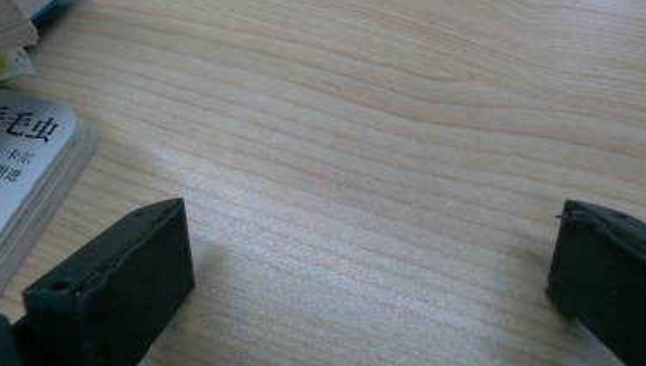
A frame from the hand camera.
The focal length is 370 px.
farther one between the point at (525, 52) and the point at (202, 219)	The point at (525, 52)
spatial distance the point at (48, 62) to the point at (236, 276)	10.8cm
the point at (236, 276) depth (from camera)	9.8cm
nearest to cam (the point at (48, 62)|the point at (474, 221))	The point at (474, 221)
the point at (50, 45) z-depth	13.9cm
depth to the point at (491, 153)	11.1cm
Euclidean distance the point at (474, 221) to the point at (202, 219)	7.6cm
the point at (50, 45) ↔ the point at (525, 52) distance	17.2cm
